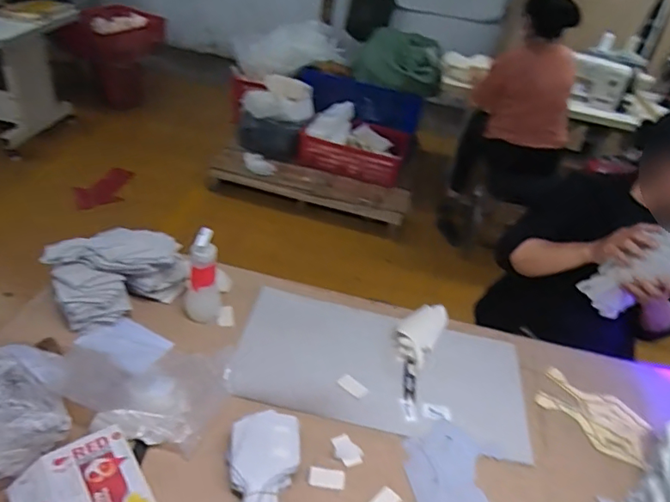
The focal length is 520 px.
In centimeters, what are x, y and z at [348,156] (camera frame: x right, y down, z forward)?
(6.5, -46.0, 254.0)

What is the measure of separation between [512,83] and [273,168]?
1114 millimetres

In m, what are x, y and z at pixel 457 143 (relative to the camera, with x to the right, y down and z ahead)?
(0.608, -0.531, 2.582)

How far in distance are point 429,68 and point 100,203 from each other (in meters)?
1.611

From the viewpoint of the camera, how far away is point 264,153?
2.641m

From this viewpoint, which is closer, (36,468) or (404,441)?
(36,468)

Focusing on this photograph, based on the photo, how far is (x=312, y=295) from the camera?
112.4 cm

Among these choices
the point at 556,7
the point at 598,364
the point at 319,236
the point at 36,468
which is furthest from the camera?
the point at 319,236

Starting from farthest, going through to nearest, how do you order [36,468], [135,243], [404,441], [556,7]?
1. [556,7]
2. [135,243]
3. [404,441]
4. [36,468]

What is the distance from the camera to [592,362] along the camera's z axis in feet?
3.673

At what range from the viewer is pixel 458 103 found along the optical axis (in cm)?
247.6

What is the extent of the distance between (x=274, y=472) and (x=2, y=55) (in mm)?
2204

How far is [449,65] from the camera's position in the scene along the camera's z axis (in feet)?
7.488

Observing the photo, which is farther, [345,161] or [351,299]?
[345,161]

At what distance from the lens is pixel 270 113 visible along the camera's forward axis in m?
2.526

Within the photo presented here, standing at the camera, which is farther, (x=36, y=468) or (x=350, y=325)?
(x=350, y=325)

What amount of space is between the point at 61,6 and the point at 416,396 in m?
2.078

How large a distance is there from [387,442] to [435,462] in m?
0.085

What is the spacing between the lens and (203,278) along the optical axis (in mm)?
992

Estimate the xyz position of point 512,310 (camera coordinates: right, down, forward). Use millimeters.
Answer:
(446, 150, 1307)

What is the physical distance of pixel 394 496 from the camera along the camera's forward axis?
2.650ft

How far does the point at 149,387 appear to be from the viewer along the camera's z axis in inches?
34.56

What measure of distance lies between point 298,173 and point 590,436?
181.0cm
